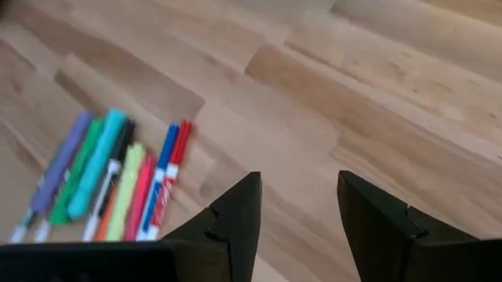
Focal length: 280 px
Between the pale purple marker near x=44, y=197 and the red marker near x=178, y=154, which has the smaller pixel column number, counting from the image's left edge: the red marker near x=178, y=154 or the pale purple marker near x=44, y=197? the pale purple marker
Reading this photo left to right like a line of text, which comes first, the red marker near x=178, y=154 or the pale purple marker near x=44, y=197? the pale purple marker
